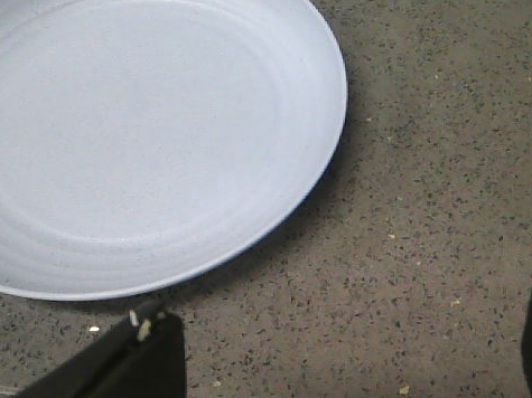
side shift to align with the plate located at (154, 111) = 10.6 centimeters to the left
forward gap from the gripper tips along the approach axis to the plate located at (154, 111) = 20.0 centimeters
